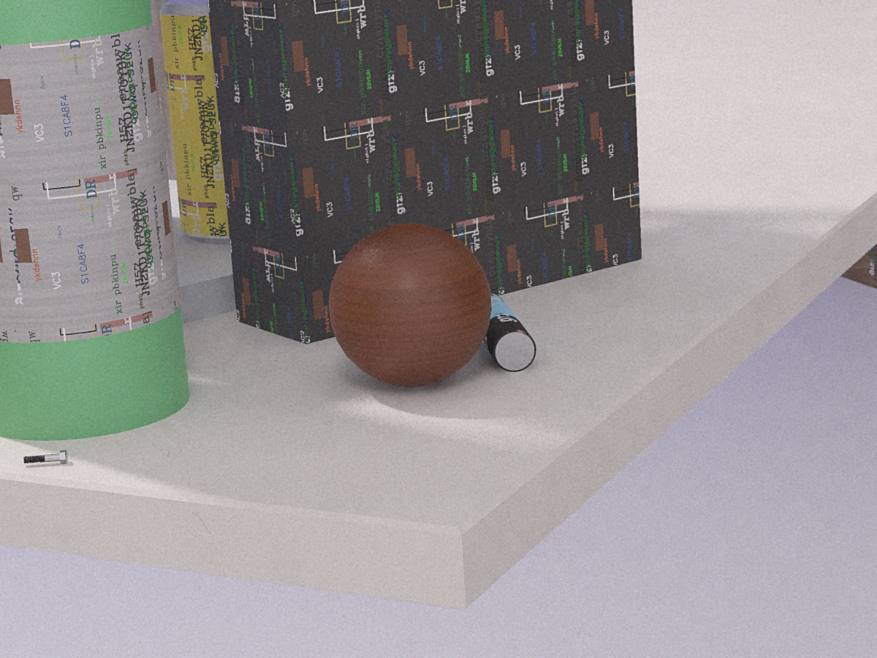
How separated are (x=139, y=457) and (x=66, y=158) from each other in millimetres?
116

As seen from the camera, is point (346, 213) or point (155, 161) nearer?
point (155, 161)

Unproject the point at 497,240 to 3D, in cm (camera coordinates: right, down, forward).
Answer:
(2.8, -4.2, 94.5)

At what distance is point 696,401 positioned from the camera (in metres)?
0.864

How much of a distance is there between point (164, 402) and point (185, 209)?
24.5 centimetres

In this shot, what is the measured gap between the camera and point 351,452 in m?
0.742

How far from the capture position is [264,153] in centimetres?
88.3

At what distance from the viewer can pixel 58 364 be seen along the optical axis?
76.9cm

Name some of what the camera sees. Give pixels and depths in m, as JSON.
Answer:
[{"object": "battery", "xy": [508, 338], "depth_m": 0.824}, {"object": "bolt", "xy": [47, 458], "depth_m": 0.748}]

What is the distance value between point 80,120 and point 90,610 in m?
2.151

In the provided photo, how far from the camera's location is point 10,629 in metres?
2.765

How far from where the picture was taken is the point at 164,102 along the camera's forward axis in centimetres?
118.6

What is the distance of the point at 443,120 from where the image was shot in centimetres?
91.4

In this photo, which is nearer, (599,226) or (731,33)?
(599,226)

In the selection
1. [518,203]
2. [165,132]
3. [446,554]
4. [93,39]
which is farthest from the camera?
[165,132]

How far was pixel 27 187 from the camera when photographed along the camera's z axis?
75.1 centimetres

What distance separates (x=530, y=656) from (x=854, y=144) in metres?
1.423

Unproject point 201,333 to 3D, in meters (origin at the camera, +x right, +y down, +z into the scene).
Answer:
(-0.110, 0.002, 0.921)
